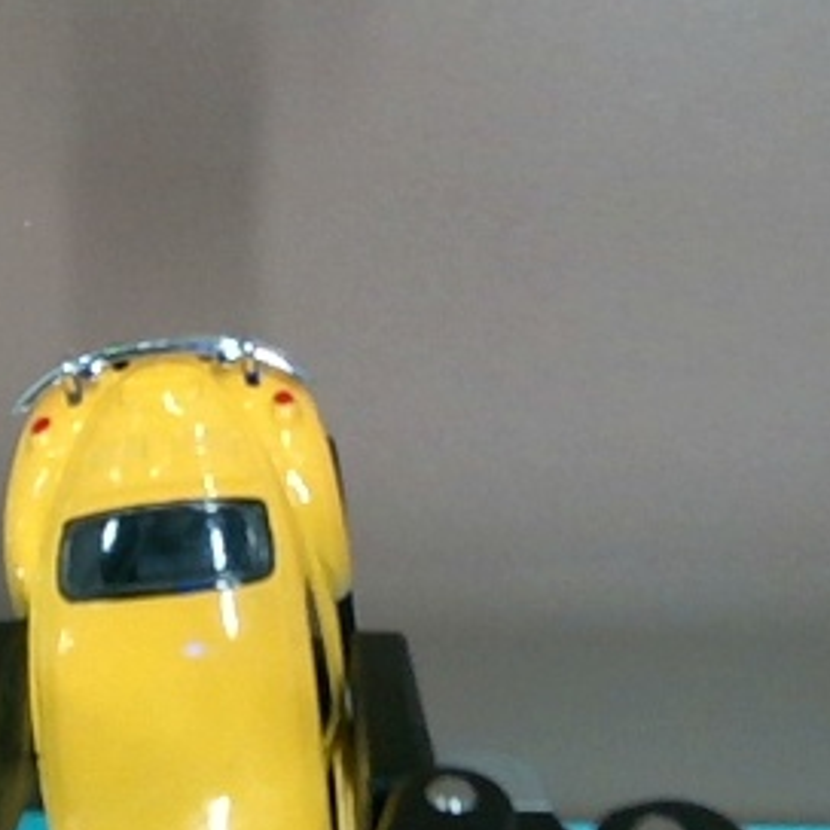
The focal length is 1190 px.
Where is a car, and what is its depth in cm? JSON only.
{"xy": [178, 529], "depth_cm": 13.9}
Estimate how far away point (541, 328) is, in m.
0.305
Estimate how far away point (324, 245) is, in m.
0.308
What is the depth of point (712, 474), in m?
0.303
